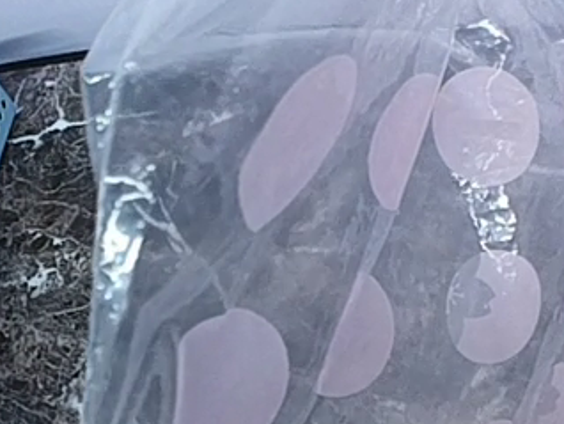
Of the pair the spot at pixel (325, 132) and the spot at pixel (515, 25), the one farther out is the spot at pixel (515, 25).
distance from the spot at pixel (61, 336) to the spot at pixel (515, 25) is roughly 352mm
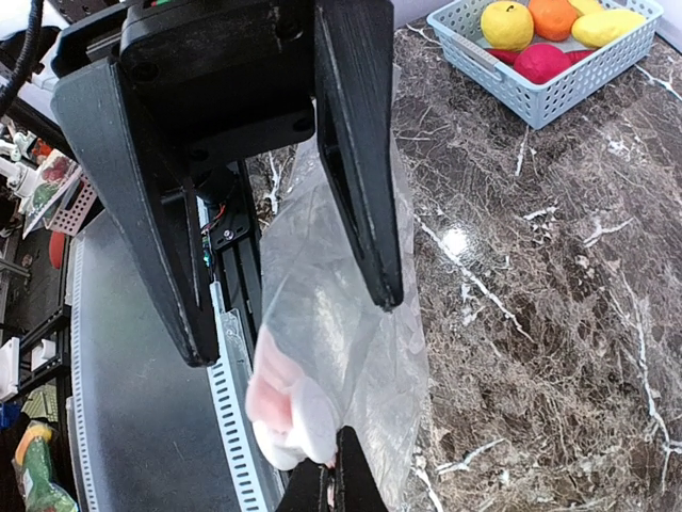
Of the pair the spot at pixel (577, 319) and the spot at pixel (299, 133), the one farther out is the spot at pixel (577, 319).
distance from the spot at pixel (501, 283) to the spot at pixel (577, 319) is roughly 88mm
